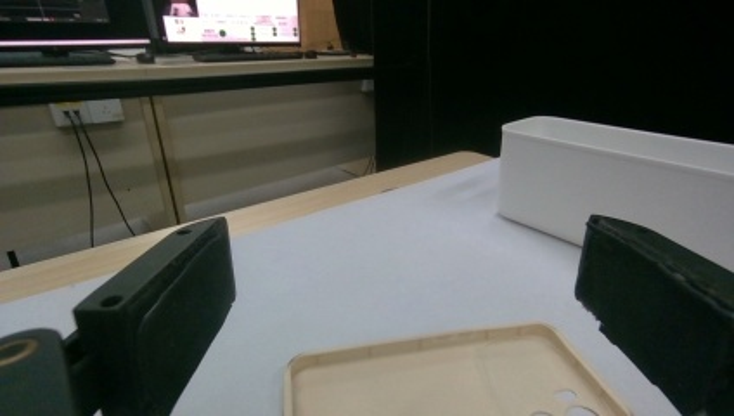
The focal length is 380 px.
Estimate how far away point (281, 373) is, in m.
0.216
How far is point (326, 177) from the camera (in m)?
1.816
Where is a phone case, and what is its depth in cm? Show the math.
Position in the image: (450, 378)
Opposite edges: (288, 370), (591, 370)
Span in the image = 591 - 288 = 303 px
Real span ≈ 17.3 cm
Depth = focal length × real span / span in the image = 380 × 17.3 / 303 = 21.7 cm
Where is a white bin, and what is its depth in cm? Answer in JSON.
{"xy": [606, 177], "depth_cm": 30.4}
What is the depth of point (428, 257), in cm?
32.9
